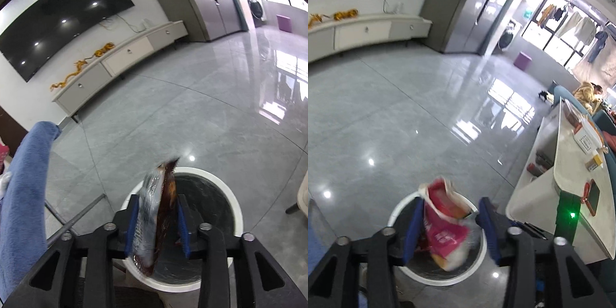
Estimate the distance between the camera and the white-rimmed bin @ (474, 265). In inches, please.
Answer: 12.2 inches
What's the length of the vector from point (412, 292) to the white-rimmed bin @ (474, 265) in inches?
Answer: 12.4 inches
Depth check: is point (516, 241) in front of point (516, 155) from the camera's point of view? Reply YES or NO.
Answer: YES
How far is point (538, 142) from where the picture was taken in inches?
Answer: 38.9 inches
